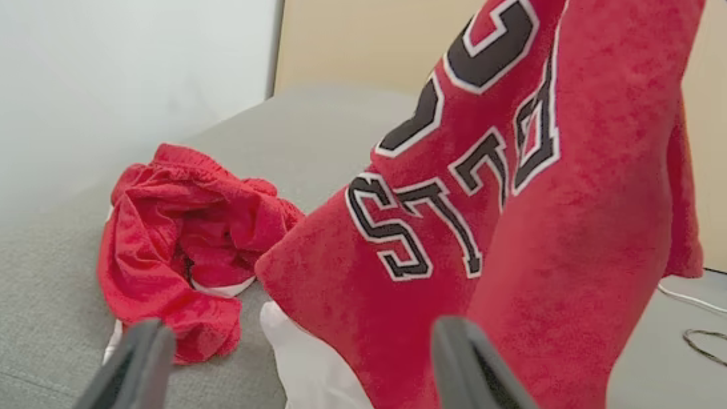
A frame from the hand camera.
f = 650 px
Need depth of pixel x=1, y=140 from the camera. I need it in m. 0.814
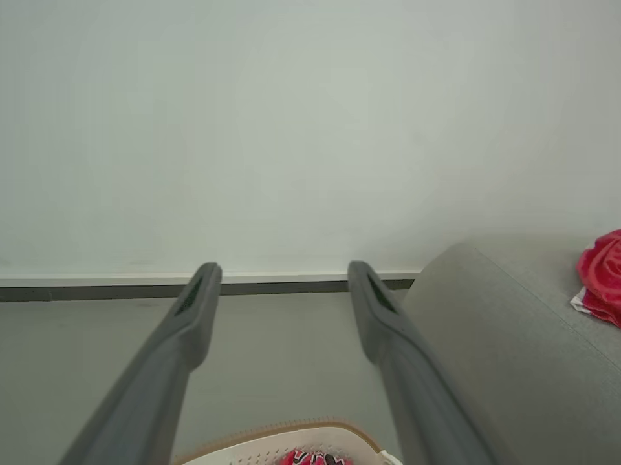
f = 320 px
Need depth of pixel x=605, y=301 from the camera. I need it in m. 0.425
